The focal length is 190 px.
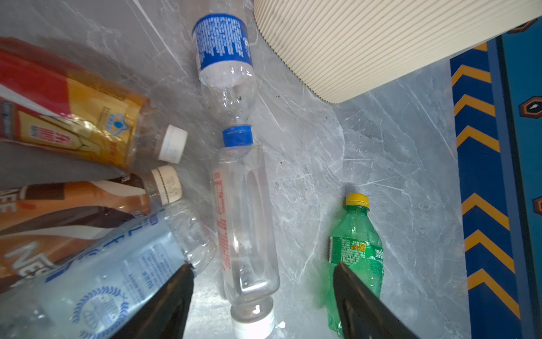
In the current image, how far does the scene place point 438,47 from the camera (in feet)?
0.555

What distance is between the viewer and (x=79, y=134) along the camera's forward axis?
12.5 cm

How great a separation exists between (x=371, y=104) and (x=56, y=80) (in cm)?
39.3

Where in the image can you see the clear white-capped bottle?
(246, 223)

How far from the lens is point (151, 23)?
0.202 meters

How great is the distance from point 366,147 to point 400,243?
172 mm

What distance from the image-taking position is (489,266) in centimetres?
43.8

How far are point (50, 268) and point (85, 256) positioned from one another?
0.020 meters

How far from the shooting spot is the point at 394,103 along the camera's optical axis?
14.53 inches

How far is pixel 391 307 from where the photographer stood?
1.011ft

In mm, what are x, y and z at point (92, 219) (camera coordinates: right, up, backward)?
(-119, -34, -132)

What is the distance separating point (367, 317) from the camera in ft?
0.224

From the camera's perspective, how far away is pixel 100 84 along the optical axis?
135 mm

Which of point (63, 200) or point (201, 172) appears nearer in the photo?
point (63, 200)

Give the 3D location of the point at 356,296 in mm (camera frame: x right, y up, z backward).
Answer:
(37, -48, -75)

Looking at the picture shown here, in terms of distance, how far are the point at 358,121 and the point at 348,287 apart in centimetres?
29.4

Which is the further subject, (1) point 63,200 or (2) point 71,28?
(2) point 71,28

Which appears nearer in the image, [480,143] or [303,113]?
[303,113]
